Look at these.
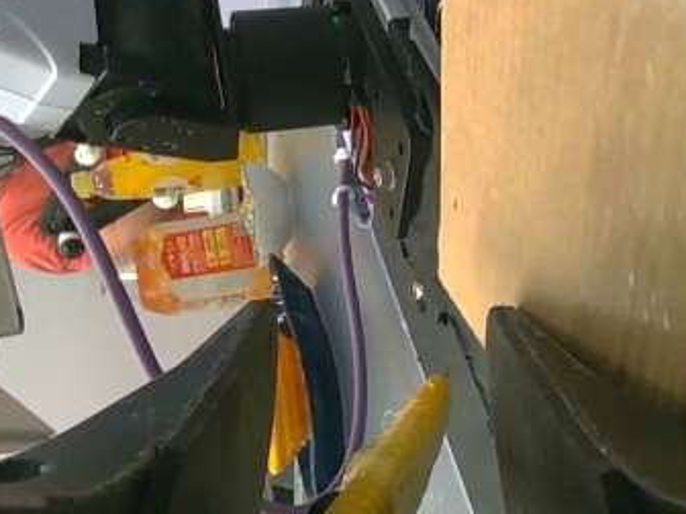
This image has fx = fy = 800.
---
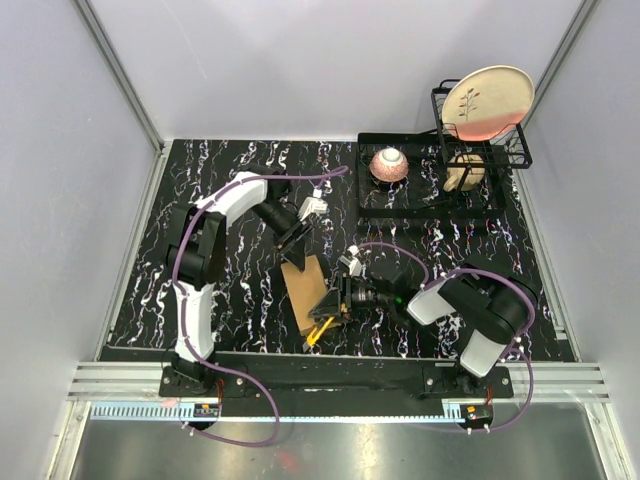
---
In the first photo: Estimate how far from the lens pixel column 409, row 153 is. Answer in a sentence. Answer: The distance between the camera and pixel column 409, row 153 comes out to 339mm.
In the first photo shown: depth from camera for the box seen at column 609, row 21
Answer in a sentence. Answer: Looking through the camera, the box seen at column 609, row 21 is about 99mm away.
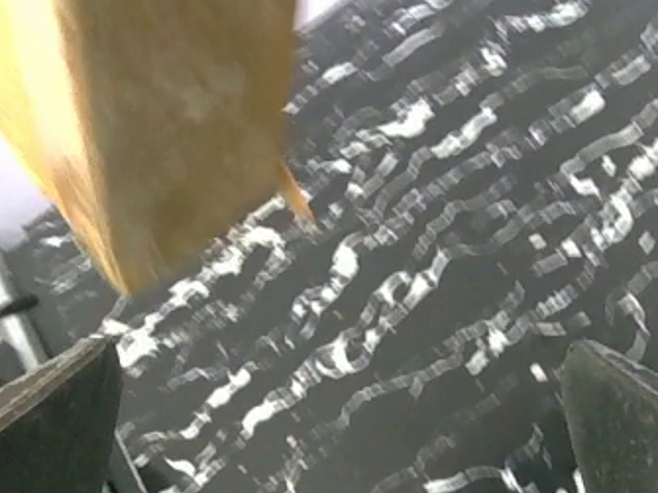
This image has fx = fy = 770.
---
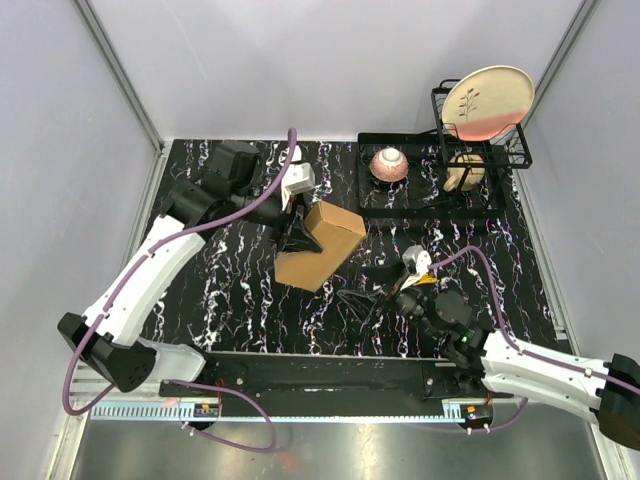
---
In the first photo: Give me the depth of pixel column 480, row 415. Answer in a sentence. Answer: The picture puts pixel column 480, row 415 at a depth of 316mm.
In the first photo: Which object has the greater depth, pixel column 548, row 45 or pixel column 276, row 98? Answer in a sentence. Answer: Given pixel column 548, row 45 and pixel column 276, row 98, the farther one from the lens is pixel column 276, row 98.
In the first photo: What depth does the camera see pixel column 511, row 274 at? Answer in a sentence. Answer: The distance from the camera to pixel column 511, row 274 is 144mm.
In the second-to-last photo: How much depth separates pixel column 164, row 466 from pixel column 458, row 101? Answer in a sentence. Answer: Relative to the camera, pixel column 458, row 101 is deeper than pixel column 164, row 466 by 131mm.
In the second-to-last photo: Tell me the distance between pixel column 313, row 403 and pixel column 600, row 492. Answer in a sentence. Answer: Between pixel column 313, row 403 and pixel column 600, row 492, the distance is 300mm.
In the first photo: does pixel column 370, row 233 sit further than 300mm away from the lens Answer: yes
